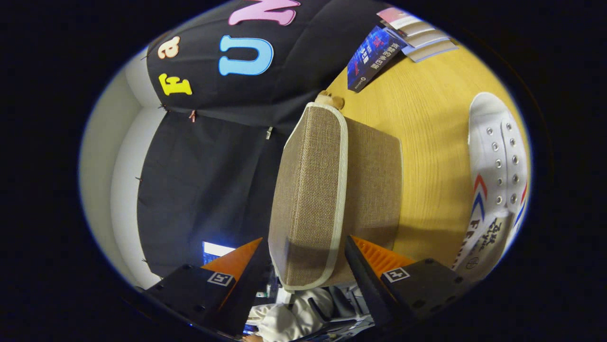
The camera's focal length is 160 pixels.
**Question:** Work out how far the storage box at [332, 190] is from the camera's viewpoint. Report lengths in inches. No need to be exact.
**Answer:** 6 inches.

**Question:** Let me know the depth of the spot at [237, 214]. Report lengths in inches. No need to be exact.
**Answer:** 38 inches.

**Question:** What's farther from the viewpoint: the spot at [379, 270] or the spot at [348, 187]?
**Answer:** The spot at [348, 187].

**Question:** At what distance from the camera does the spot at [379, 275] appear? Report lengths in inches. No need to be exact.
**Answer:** 3 inches.

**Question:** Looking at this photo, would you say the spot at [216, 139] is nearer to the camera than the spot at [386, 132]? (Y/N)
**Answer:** N.

